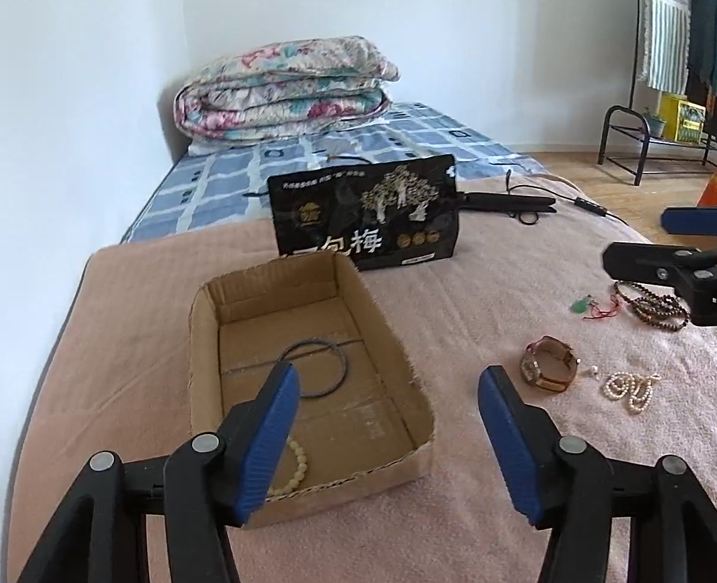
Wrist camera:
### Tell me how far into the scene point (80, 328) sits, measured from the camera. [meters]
0.425 m

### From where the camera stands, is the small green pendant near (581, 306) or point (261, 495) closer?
point (261, 495)

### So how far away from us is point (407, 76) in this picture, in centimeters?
151.9 cm

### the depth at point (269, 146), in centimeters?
108.2 cm

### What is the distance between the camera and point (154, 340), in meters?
0.406 m

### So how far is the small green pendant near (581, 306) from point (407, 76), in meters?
1.518 m

